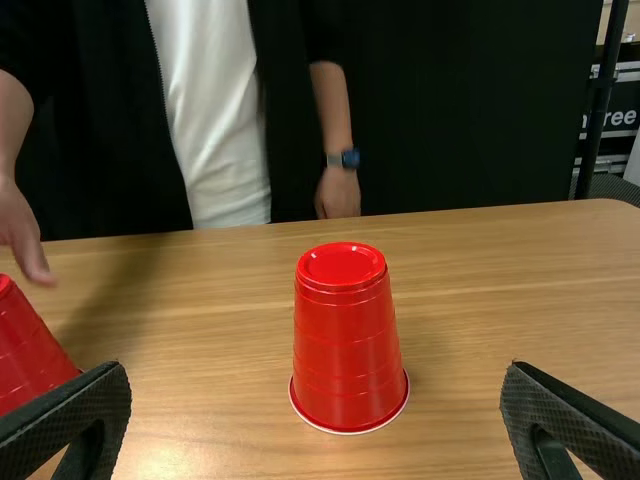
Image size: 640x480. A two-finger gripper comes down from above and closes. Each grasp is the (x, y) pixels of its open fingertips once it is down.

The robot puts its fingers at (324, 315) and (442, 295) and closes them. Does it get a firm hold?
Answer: No

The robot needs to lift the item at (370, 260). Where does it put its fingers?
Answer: [[280, 310], [407, 303]]

